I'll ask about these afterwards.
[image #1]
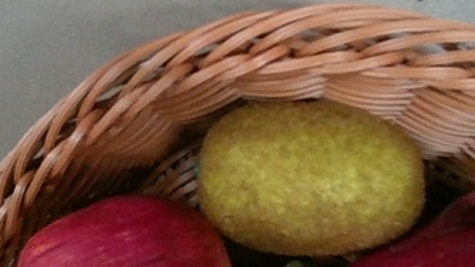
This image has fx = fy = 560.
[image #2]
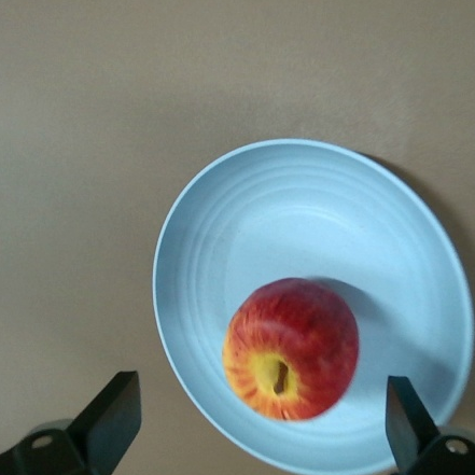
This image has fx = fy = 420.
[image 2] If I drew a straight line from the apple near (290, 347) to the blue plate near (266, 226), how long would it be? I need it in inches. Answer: 3.5
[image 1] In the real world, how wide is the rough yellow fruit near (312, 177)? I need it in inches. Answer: 1.8
